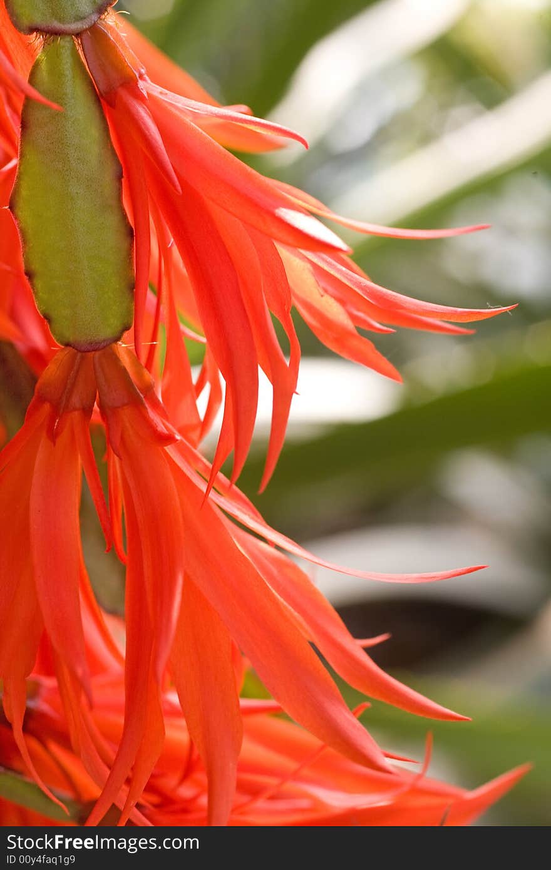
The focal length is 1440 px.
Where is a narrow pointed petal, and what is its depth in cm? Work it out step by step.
Position in the image: (209, 696)
Opposite edges: (188, 578), (226, 823)
Size in pixels = √((226 − 188)² + (823 − 578)²) = 248 px
Physical size ≈ 3.9 cm
Distance from the camera = focal length × physical size / size in pixels = 1440 × 3.9 / 248 = 22.6 cm
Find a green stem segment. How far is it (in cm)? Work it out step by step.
Position in the image: (73, 206)
Opposite edges: (52, 42), (89, 350)
Size in pixels = √((89 − 52)² + (350 − 42)²) = 310 px
Physical size ≈ 4.7 cm
Distance from the camera = focal length × physical size / size in pixels = 1440 × 4.7 / 310 = 21.8 cm
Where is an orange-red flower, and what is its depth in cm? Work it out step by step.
Position in the image: (238, 243)
Opposite edges: (84, 35), (391, 376)
Size in pixels = √((391 − 84)² + (376 − 35)²) = 459 px
Physical size ≈ 6.9 cm
Distance from the camera = focal length × physical size / size in pixels = 1440 × 6.9 / 459 = 21.6 cm
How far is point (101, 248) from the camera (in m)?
0.220
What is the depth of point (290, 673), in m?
0.225
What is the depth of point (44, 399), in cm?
23.4
